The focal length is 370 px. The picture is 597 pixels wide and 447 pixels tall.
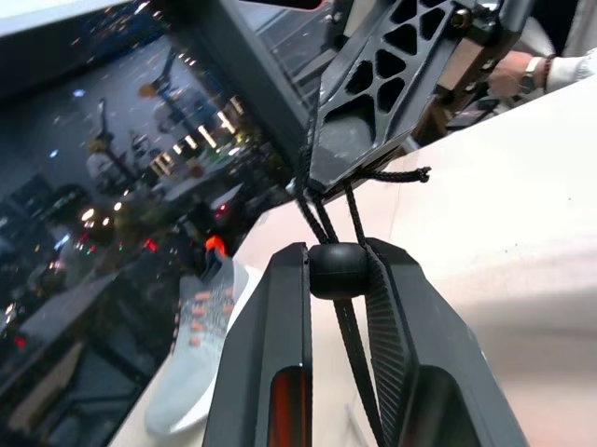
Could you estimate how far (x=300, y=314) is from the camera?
6.9 cm

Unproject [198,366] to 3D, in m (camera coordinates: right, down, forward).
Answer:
(-0.121, 0.169, 0.441)

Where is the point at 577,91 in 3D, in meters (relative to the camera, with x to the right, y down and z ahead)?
(0.405, -0.196, 0.528)

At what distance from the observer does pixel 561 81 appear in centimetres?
67.1

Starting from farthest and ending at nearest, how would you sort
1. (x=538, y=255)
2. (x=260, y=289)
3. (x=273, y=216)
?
(x=273, y=216) → (x=538, y=255) → (x=260, y=289)

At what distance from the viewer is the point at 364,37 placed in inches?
3.88

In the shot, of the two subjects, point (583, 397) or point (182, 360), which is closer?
point (583, 397)

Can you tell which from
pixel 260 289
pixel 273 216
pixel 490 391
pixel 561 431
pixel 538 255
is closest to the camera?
pixel 490 391

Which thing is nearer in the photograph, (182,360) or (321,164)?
(321,164)

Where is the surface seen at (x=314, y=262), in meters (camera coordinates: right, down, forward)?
(0.004, 0.009, 0.096)

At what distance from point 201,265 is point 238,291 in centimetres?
6.7

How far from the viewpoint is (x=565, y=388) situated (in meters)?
0.244

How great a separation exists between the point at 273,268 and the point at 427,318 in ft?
0.111

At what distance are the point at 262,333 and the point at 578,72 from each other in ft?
2.698

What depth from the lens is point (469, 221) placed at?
0.433 metres

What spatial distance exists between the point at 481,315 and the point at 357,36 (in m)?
0.298

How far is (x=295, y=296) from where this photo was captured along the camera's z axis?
73 mm

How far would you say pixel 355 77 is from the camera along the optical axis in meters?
0.095

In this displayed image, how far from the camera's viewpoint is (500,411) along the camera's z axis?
0.056 meters

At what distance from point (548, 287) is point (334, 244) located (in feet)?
0.963

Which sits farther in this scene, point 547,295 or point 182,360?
point 182,360

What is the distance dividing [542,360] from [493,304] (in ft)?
0.220

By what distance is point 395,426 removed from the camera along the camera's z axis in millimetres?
68
